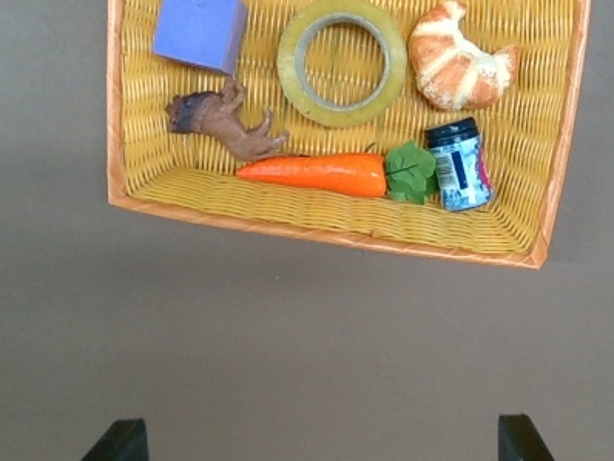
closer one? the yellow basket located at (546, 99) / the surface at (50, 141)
the yellow basket located at (546, 99)
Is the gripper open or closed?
It is open.
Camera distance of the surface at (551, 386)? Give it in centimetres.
approx. 60.0cm
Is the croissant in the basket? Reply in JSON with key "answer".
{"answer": "yes"}
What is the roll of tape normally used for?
It is used for sticking things together or sealing packages.
